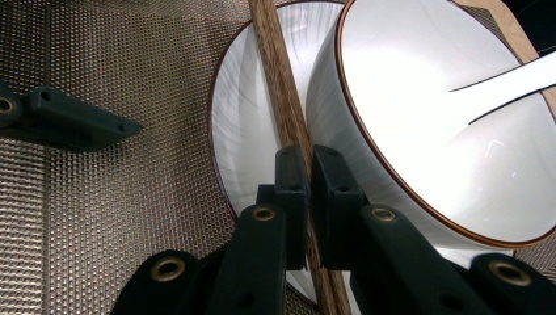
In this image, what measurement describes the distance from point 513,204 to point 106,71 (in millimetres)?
197

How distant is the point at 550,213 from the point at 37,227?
0.197 meters

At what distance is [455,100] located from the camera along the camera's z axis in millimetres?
138

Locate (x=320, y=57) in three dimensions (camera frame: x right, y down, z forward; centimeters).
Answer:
(1.6, -3.8, 10.7)

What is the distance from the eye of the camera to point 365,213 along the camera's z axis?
0.234ft

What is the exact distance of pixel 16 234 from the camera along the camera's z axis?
10.9 centimetres

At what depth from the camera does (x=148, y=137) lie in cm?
13.9

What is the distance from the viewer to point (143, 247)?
0.397 feet

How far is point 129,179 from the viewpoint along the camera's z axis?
0.129m

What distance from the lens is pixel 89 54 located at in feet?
0.474

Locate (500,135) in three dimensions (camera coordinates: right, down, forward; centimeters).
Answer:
(10.7, -1.0, 13.6)

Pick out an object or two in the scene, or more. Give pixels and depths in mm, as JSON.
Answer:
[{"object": "plate", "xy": [239, 131], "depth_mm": 138}, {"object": "white bowl", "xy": [426, 131], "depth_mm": 136}]

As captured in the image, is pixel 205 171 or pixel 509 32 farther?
pixel 509 32

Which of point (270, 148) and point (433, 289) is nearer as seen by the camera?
point (433, 289)

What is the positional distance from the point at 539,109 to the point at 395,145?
2.73 inches

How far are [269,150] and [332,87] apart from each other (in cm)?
5.9

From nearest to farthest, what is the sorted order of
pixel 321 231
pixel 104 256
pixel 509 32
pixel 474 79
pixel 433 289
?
pixel 433 289 → pixel 321 231 → pixel 104 256 → pixel 474 79 → pixel 509 32

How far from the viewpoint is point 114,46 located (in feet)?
0.494
